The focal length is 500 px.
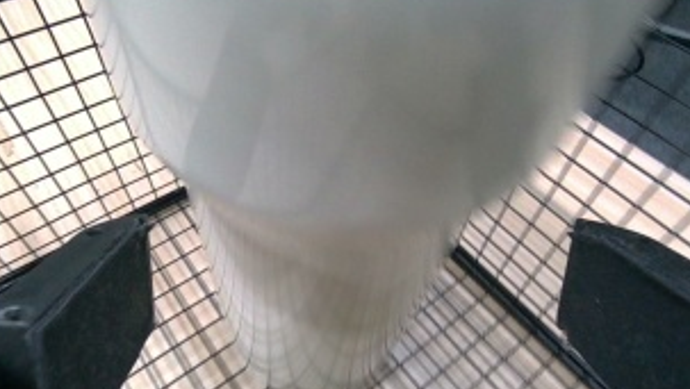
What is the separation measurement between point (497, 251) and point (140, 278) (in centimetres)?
21.2

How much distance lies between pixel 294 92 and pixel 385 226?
0.098 ft

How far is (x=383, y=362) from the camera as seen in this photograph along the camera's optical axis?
0.722 ft

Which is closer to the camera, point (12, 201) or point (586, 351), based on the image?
point (586, 351)

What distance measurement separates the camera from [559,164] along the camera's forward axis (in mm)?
306

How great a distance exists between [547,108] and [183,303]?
0.20 metres

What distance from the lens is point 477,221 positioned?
0.27m

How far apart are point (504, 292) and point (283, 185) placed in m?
0.20

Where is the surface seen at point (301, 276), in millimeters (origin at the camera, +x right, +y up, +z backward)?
(-10, -18, -108)

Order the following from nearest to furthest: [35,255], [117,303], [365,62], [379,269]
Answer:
[365,62]
[117,303]
[379,269]
[35,255]

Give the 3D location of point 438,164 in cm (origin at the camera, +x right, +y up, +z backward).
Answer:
(1.2, 0.4, -6.8)

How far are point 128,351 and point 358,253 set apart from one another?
0.05 metres

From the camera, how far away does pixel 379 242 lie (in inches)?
3.74

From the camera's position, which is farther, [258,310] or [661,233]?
[661,233]

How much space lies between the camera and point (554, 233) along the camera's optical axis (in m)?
0.27

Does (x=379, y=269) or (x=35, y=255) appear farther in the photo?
(x=35, y=255)

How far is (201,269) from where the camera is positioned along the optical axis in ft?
0.79

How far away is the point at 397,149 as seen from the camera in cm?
6.5

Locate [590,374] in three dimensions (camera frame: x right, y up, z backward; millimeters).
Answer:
(107, -79, -223)

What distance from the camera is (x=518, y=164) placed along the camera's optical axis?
7.6cm

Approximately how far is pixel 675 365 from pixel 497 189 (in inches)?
1.31

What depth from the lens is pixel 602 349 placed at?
0.09m

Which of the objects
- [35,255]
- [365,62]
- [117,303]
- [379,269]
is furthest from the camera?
[35,255]
